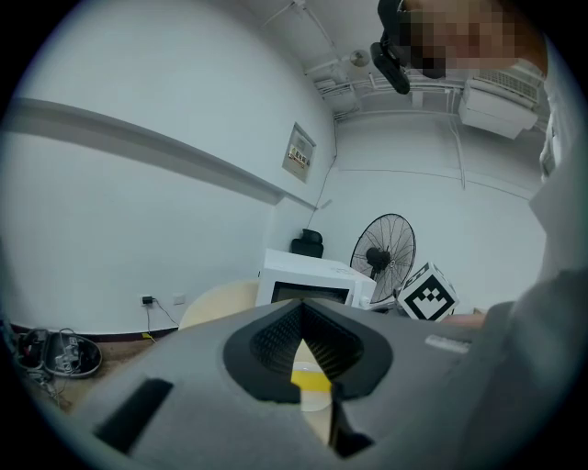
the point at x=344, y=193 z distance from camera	1806 millimetres
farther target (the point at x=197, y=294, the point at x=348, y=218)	the point at x=348, y=218
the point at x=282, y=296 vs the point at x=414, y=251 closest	the point at x=282, y=296
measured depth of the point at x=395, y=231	1004 millimetres
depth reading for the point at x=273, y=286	405 millimetres
